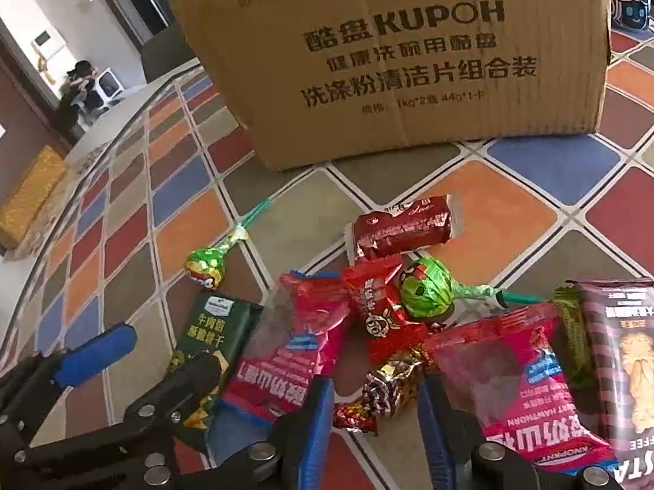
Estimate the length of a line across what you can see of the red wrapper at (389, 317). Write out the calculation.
Physical span ≈ 4.1 cm
Endpoints: (368, 260), (401, 349)
Span in pixels = √((401 − 368)² + (349 − 260)²) = 95 px
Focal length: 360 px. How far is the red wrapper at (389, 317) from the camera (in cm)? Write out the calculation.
Distance = focal length × physical span / span in pixels = 360 × 4.1 / 95 = 15.5 cm
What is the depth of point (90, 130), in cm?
73.5
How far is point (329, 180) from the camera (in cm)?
22.7
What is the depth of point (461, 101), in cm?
17.7
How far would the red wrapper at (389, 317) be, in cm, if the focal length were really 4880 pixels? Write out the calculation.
Distance = focal length × physical span / span in pixels = 4880 × 4.1 / 95 = 210.6 cm
